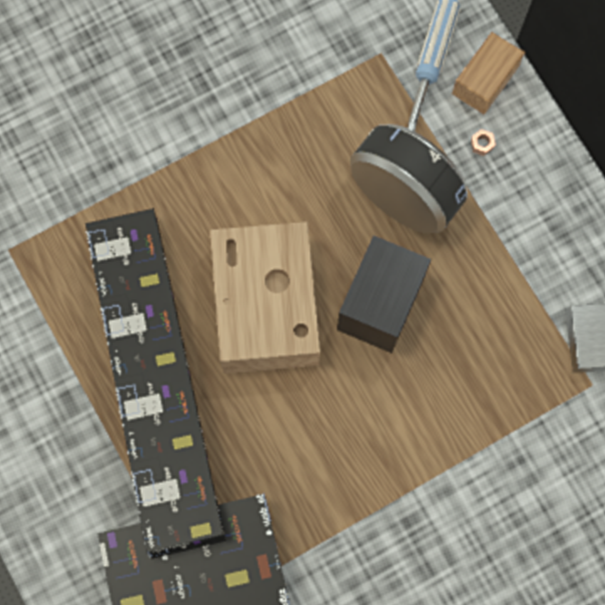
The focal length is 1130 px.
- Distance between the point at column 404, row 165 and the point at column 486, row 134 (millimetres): 119 mm
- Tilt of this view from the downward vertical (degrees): 16 deg
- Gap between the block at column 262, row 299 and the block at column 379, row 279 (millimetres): 15 mm
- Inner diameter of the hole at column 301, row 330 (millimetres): 11 mm
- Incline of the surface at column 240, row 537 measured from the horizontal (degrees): 0 deg
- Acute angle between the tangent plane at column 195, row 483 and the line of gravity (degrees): 81 deg
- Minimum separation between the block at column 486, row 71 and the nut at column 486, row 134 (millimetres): 16 mm
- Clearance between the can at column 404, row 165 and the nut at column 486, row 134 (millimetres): 47 mm
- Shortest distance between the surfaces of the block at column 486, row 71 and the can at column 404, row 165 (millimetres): 76 mm
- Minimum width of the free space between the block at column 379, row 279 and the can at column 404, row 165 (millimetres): 26 mm
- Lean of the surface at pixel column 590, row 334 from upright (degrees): 90 deg
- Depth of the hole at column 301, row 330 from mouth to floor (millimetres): 12 mm
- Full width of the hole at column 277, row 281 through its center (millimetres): 18 mm
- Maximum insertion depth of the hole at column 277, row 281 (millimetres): 10 mm
